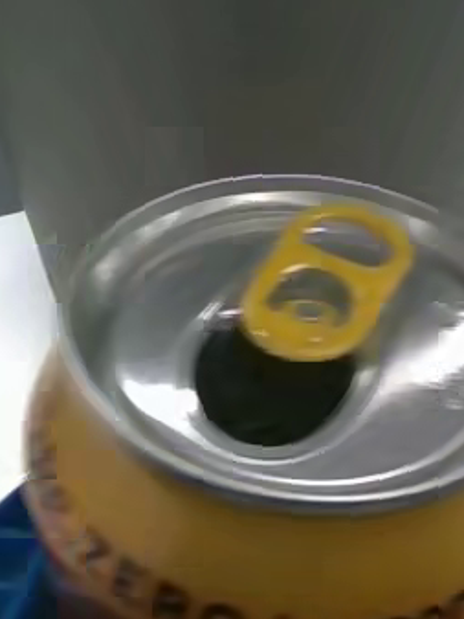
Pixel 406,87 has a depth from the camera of 6.0 in.
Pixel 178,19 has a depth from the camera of 5.5 in.
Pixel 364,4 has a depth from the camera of 5.4 in.
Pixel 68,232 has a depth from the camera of 8.0 in.
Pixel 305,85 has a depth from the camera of 5.8 in.
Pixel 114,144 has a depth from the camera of 6.6 in.
